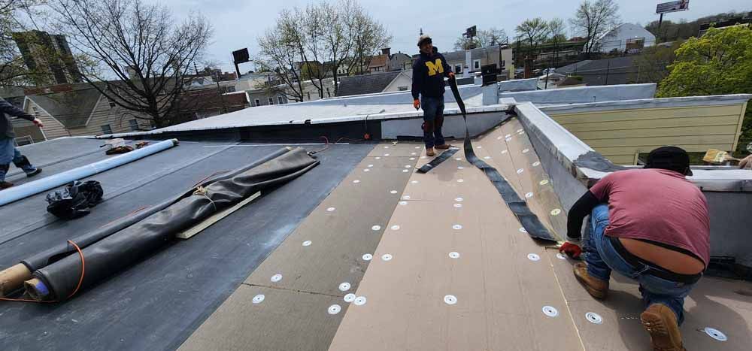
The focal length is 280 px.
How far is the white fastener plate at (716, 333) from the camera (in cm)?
105.7
